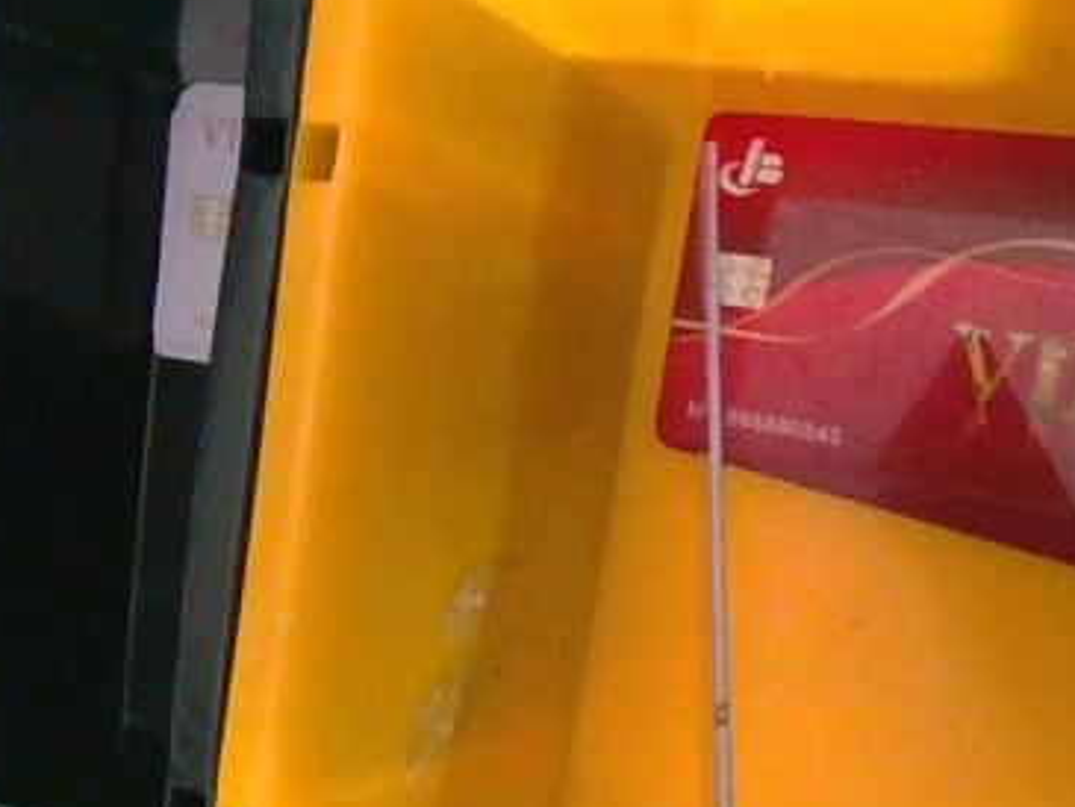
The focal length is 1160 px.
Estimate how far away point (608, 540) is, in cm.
20.7
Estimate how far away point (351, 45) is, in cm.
13.6
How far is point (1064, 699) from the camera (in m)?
0.18
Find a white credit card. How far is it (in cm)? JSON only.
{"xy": [204, 125], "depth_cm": 23.6}
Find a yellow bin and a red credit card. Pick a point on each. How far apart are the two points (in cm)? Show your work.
Yellow bin: pixel (1002, 743), depth: about 18.6 cm
Red credit card: pixel (979, 322), depth: about 17.6 cm
Offset in the image plane: about 6.6 cm
Depth offset = 18.6 - 17.6 = 1.0 cm
Total distance = sqrt(offset in the image plane^2 + depth offset^2) = sqrt(6.6^2 + 1.0^2) = 6.7 cm
